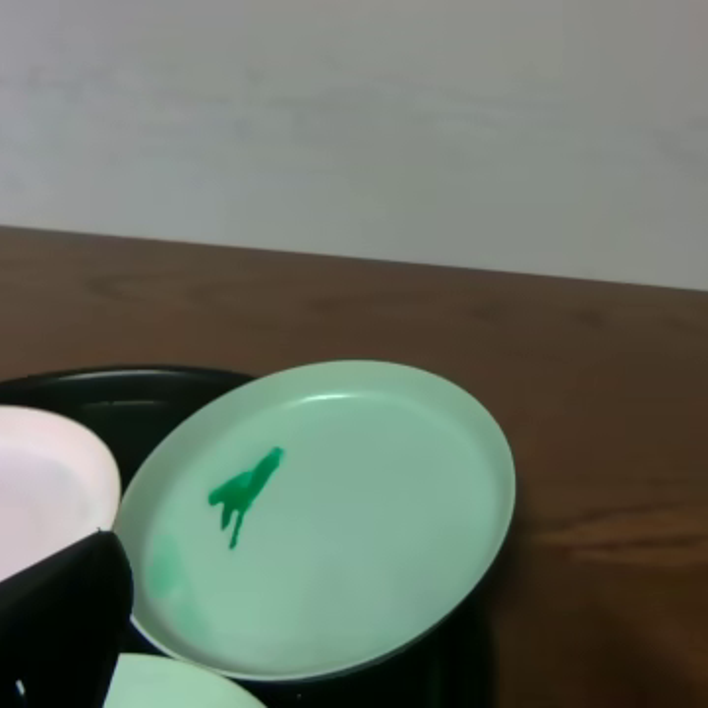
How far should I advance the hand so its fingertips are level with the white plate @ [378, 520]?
17.0 cm.

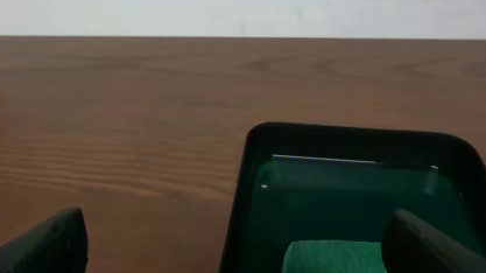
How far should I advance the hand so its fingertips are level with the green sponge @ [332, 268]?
8.7 cm.

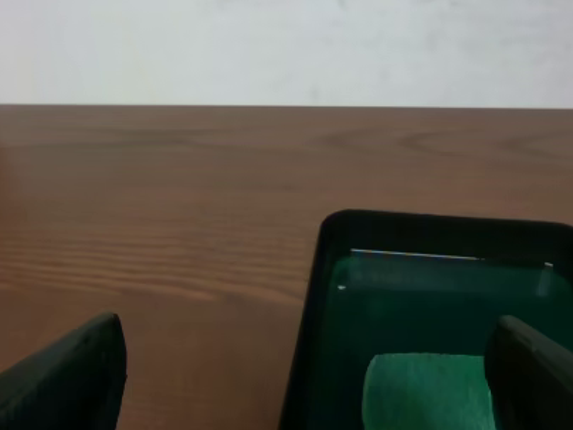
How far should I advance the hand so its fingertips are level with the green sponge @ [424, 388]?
8.7 cm.

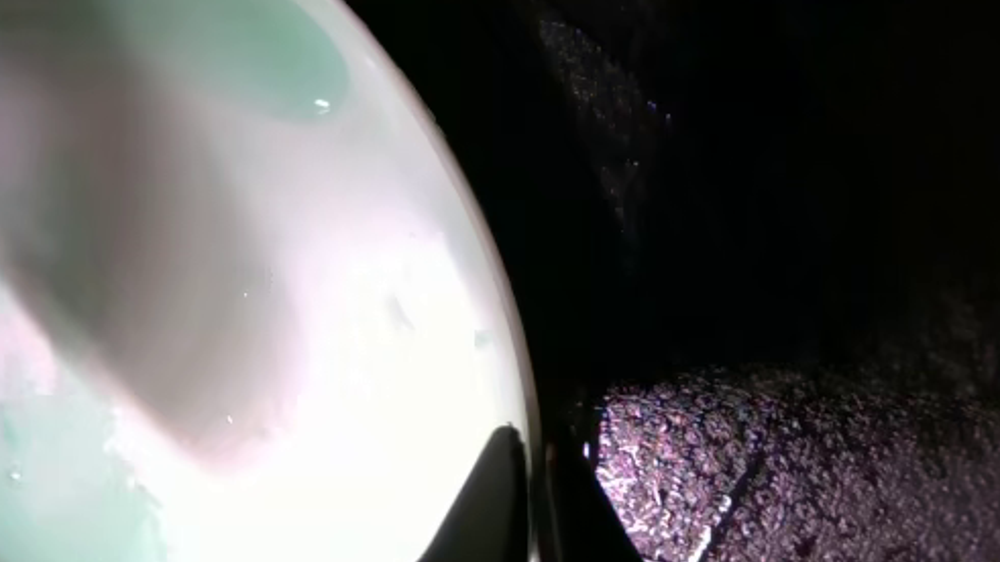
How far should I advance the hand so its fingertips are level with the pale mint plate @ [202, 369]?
3.2 cm.

